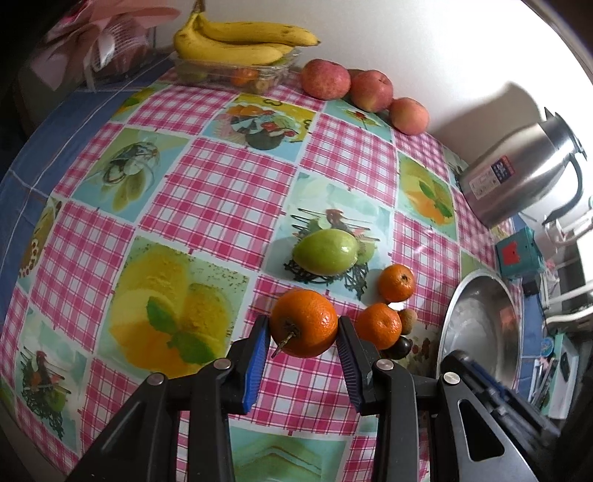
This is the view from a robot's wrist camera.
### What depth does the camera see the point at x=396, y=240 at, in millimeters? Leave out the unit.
240

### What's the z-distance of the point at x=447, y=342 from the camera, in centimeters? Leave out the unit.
21.9

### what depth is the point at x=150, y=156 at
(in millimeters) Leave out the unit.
193

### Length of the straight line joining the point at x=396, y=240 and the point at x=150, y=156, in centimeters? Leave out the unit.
29.4

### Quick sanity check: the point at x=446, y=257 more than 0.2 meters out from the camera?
yes

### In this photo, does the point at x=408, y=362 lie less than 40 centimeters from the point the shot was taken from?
yes

